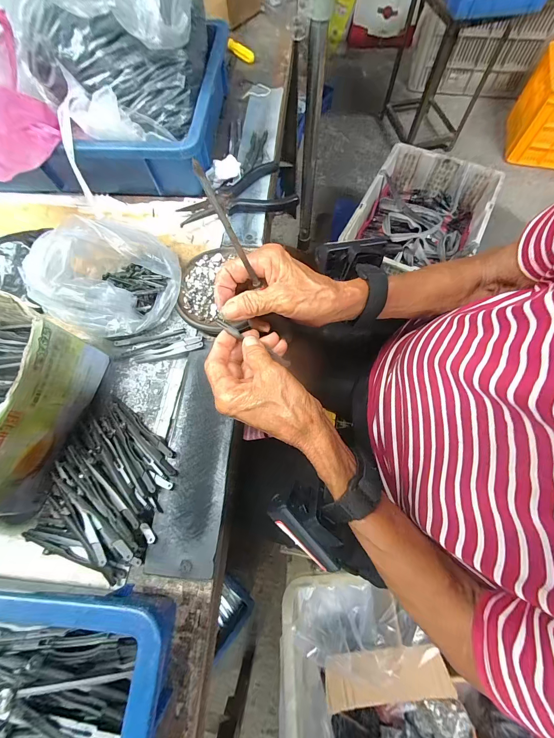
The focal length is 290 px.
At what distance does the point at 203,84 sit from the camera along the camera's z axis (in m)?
0.375

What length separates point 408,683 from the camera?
546 mm

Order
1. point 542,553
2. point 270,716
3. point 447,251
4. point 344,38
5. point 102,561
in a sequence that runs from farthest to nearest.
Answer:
1. point 344,38
2. point 447,251
3. point 270,716
4. point 102,561
5. point 542,553

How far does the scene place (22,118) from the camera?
0.322 m

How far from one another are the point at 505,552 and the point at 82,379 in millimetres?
370

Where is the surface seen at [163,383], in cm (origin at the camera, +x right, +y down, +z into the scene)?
(-12.1, 1.5, 31.2)

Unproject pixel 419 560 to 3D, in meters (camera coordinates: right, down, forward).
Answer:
(0.108, 0.145, 0.221)

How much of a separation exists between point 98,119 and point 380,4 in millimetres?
2057

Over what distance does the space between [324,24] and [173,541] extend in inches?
33.70

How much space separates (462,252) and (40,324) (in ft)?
3.069

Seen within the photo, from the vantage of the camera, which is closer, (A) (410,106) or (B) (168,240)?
(B) (168,240)

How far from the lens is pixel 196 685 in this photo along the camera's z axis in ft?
0.729

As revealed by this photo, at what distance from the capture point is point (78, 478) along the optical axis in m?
0.257

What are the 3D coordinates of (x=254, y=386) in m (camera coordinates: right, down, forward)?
(-0.018, 0.014, 0.225)

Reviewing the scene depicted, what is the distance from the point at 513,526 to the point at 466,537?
3.4 cm

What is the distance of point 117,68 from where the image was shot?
34.3cm

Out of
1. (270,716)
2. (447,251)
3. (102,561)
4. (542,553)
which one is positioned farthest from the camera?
(447,251)

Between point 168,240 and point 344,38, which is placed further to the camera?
point 344,38

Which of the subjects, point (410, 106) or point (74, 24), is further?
point (410, 106)

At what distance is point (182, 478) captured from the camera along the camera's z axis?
26.7 cm

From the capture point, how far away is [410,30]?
5.137 feet

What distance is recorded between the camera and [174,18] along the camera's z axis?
0.322 m

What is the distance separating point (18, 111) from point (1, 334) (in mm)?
252
